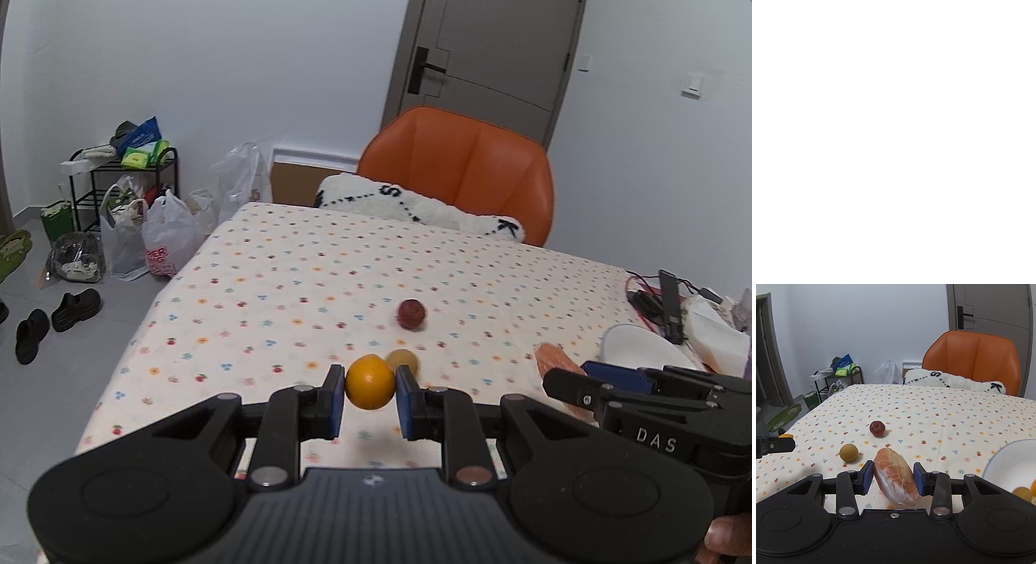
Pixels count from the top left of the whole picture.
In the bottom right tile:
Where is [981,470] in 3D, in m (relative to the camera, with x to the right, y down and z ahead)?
(0.116, 0.062, 0.190)

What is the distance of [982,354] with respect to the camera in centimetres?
60.8

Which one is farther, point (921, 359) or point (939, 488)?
point (921, 359)

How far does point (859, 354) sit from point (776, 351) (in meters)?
1.48

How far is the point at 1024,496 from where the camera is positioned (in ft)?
0.39

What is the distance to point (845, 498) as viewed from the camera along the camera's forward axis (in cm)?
6.6

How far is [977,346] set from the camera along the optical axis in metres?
0.62

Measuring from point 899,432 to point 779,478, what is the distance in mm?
224

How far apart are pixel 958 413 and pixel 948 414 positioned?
2.3 cm

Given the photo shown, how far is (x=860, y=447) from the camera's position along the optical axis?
0.831 feet

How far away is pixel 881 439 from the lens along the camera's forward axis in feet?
0.87

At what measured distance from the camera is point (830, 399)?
0.43m

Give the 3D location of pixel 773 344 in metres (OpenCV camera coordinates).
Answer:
(-1.891, -1.251, 1.721)

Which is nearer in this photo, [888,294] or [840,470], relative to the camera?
[840,470]

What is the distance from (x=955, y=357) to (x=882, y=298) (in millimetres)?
1217

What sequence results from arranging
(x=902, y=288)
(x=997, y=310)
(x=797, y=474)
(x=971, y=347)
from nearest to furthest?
(x=797, y=474) < (x=971, y=347) < (x=997, y=310) < (x=902, y=288)

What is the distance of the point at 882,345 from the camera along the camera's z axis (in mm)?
1597
